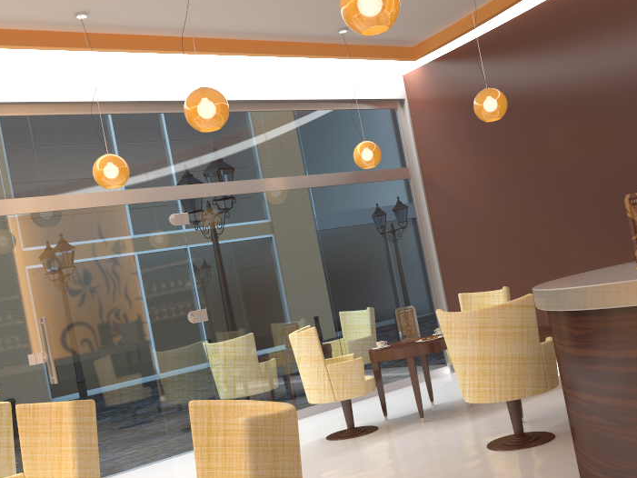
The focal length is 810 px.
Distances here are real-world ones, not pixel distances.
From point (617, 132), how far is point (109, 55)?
490 centimetres

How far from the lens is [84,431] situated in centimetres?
372

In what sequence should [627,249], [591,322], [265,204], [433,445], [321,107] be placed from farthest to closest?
[321,107]
[265,204]
[627,249]
[433,445]
[591,322]

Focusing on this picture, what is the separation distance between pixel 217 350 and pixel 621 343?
561cm

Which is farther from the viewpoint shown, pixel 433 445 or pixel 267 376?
pixel 267 376

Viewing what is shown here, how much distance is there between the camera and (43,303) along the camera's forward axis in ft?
24.2

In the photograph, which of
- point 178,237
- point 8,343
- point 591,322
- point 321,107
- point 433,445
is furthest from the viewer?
point 321,107

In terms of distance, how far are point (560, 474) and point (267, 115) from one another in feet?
18.6

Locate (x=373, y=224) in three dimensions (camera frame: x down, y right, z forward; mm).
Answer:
(-168, 669, 9678)

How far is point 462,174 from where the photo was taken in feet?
31.4

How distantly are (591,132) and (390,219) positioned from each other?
2.77 metres

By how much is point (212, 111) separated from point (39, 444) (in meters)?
2.35

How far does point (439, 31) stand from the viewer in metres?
9.34

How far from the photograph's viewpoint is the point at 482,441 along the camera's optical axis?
577 cm

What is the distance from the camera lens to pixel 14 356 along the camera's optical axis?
23.5ft

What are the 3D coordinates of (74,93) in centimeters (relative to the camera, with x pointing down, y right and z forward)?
(-137, -229, 779)

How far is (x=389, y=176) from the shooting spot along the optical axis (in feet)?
32.6

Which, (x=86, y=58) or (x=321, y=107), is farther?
(x=321, y=107)

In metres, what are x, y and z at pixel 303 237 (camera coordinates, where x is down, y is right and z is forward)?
(-0.01, -0.17, 9.08)

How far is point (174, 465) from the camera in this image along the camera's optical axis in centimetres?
736

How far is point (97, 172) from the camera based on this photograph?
6833 mm

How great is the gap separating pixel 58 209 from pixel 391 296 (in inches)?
156

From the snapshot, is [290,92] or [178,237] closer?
[178,237]
